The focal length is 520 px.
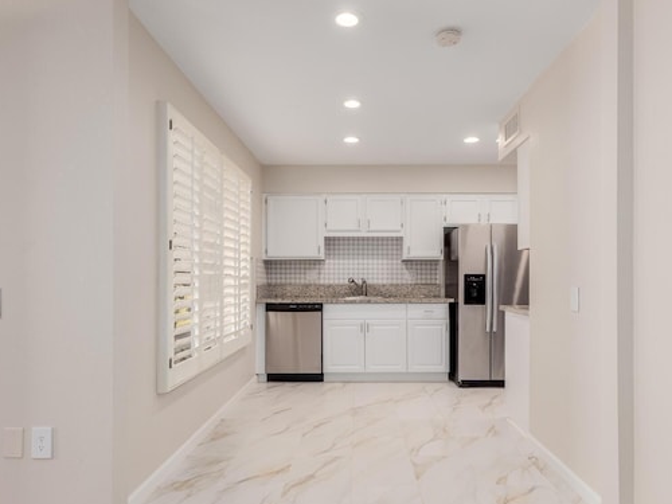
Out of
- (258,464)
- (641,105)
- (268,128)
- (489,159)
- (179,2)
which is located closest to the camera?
(641,105)

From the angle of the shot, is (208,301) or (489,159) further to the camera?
(489,159)

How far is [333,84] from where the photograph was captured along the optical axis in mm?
3462

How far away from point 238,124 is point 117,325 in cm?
258

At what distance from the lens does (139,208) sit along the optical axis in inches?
101

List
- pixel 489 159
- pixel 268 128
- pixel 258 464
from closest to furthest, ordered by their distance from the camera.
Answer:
1. pixel 258 464
2. pixel 268 128
3. pixel 489 159

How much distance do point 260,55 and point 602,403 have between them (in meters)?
2.53

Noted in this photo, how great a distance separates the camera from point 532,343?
331 centimetres

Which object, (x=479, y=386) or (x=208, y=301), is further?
(x=479, y=386)

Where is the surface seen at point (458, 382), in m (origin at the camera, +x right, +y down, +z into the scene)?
(1.24, 1.32, 5.20)

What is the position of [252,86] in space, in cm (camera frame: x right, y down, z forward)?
(-56, -110, 352)

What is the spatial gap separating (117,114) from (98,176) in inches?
10.8

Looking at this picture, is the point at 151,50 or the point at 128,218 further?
the point at 151,50

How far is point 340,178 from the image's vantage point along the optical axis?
234 inches

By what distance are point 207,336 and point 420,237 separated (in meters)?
3.05

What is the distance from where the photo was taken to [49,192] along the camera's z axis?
2194 mm

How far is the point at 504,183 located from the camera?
584 cm

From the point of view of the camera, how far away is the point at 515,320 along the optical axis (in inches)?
148

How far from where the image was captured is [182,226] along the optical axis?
307 cm

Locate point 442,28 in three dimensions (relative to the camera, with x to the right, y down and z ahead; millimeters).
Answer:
(551, -1145, 2686)

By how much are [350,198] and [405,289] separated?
1.26 m

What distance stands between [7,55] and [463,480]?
2.95 metres

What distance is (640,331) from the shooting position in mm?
2014
